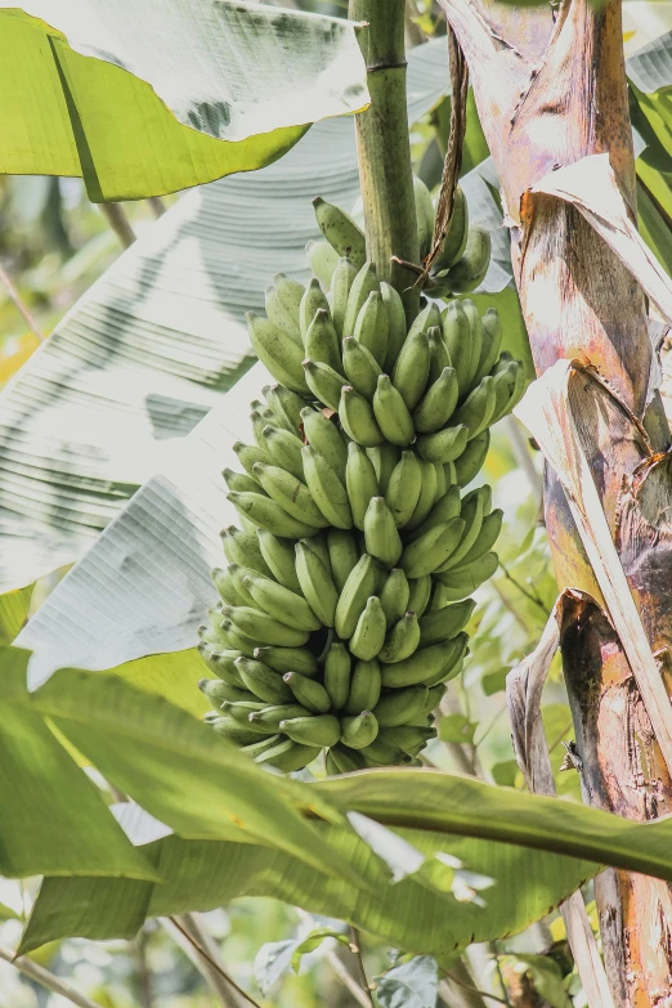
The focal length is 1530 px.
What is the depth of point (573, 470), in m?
1.75
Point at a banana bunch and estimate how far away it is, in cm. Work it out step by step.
Location: (354, 516)
Opposite edges: (312, 760), (354, 223)
Size in pixels = sqrt((354 - 312)^2 + (760 - 223)^2) = 539 px
Physical size: about 71.3 cm
Depth = focal length * physical size / size in pixels = 1530 * 71.3 / 539 = 202.4 cm
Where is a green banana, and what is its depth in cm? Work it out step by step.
Location: (457, 343)
Opposite edges: (452, 301), (465, 394)
Size in pixels = sqrt((465 - 452)^2 + (394 - 301)^2) = 94 px
Physical size: about 12.6 cm
Depth = focal length * physical size / size in pixels = 1530 * 12.6 / 94 = 205.1 cm
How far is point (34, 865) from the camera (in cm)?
159.8
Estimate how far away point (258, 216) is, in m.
2.63
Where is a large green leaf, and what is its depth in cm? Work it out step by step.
Location: (319, 891)
Opposite edges: (41, 895), (594, 872)
Size in pixels = sqrt((594 - 41)^2 + (895 - 872)^2) = 553 px
Physical size: about 60.3 cm
Depth = focal length * physical size / size in pixels = 1530 * 60.3 / 553 = 166.8 cm
